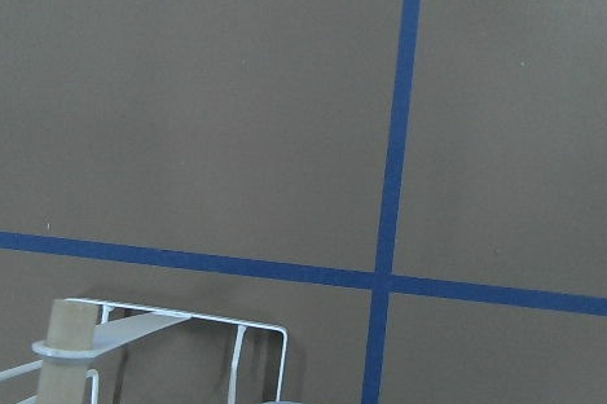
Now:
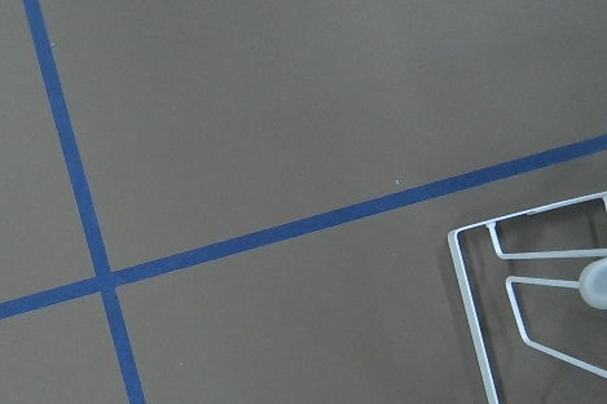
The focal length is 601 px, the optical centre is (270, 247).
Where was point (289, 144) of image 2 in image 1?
out of view
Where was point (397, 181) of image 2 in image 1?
[46, 225]
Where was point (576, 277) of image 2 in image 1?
[185, 400]
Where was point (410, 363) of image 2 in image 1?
out of view
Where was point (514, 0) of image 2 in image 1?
[248, 83]
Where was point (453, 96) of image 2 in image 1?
[141, 159]
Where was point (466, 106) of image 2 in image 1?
[149, 175]
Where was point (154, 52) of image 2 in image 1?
out of view
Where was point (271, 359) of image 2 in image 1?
out of view
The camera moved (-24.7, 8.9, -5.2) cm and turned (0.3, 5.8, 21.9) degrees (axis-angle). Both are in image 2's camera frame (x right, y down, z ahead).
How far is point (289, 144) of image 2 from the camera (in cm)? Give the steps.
In image 1: out of view, so can't triangulate
Depth by eye ≈ 39.5 cm
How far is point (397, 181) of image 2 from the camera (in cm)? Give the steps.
In image 1: (46, 225)
Lens distortion: small
Without the rotation = (46, 225) rotated by (-0.3, -5.8, -21.9) degrees = (-16, 328)
Shift in x = -16 - 397 = -413 px
Pixels from centre = -16 - 270 = -286 px
Depth = (focal length × move right - pixels from centre × move ahead) / shift = (601 × (-24.7) - (-286) × (-5.2)) / (-413) = (-14844.7 - 1487.2) / (-413) = -16331.9 / (-413) = 39.5 cm
